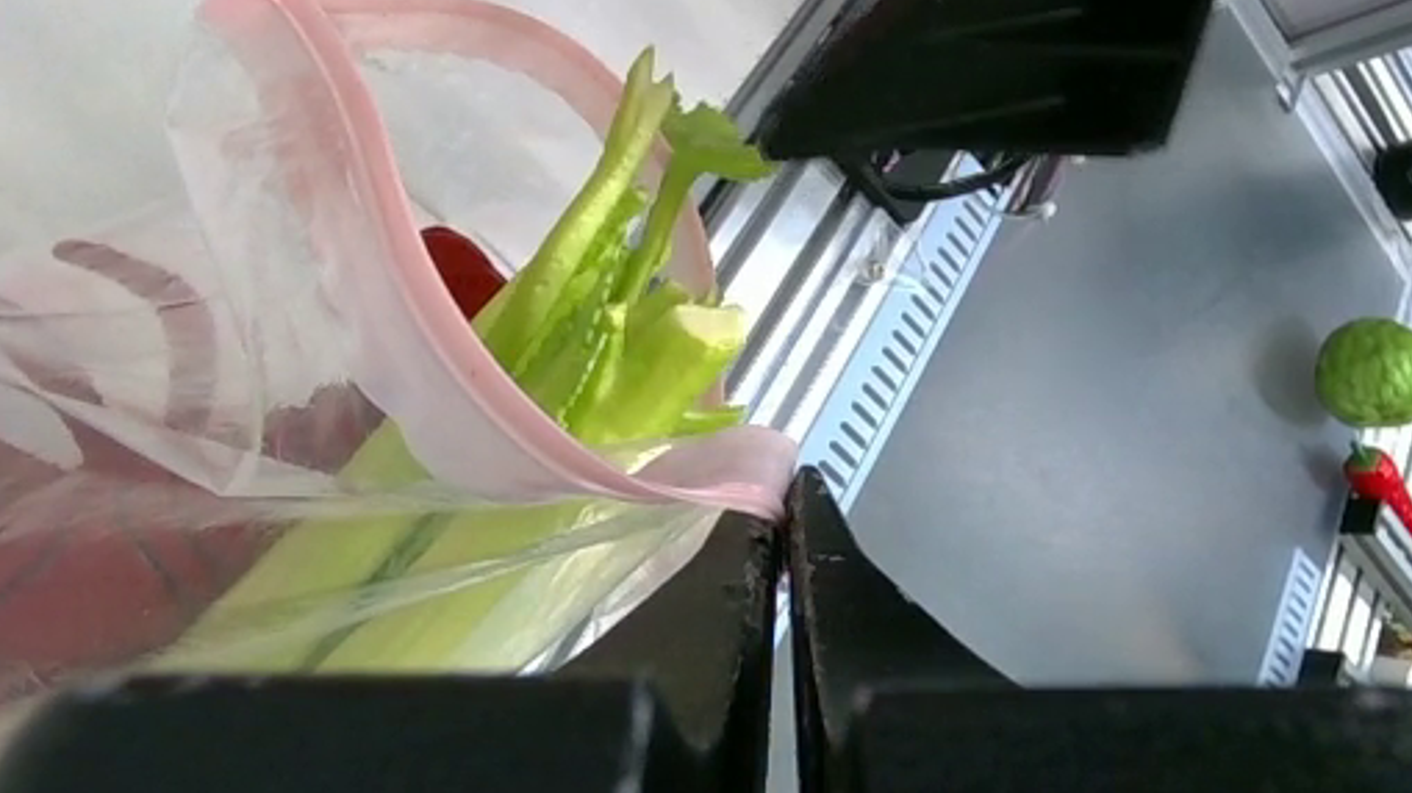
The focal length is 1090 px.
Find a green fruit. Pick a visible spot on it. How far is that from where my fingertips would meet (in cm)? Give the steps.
Where the fingertips would meet: at (778, 487), depth ≈ 14.9 cm
Green fruit: at (1380, 370), depth ≈ 70.9 cm
Ahead = object depth - fingertip depth = 70.9 - 14.9 = 56.0 cm
Right of the fingertips ≈ 38.9 cm
Down from the fingertips ≈ -1.0 cm
Total distance = sqrt(ahead^2 + right^2 + down^2) = sqrt(56.0^2 + 38.9^2 + (-1.0)^2) = 68.2 cm
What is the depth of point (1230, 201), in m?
0.724
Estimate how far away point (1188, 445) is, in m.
0.661
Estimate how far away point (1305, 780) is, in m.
0.033
